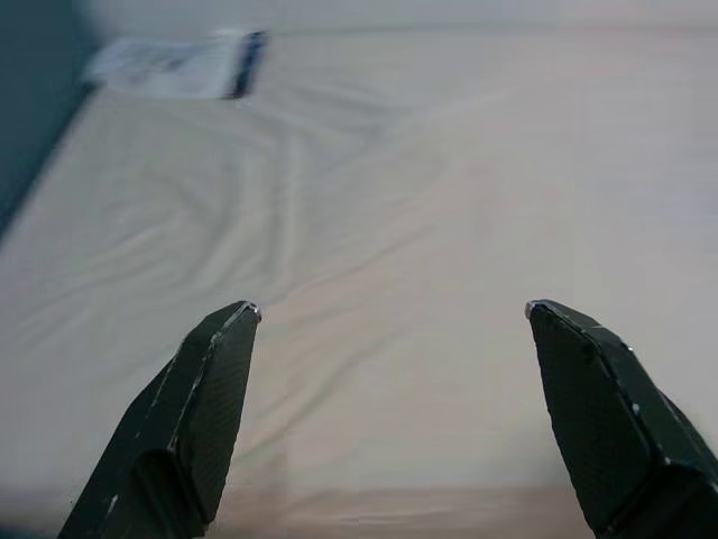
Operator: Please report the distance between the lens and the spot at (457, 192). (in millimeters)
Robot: About 581 mm from the camera.
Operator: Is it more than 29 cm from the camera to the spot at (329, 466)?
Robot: yes
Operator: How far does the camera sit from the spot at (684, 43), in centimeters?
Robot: Estimated at 84.3 cm.
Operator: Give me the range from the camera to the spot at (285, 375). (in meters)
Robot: Its depth is about 0.449 m.
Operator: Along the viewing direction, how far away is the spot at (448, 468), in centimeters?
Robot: Close to 37.9 cm.
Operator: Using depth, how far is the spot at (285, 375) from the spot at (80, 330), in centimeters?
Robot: That's roughly 25.2 cm.
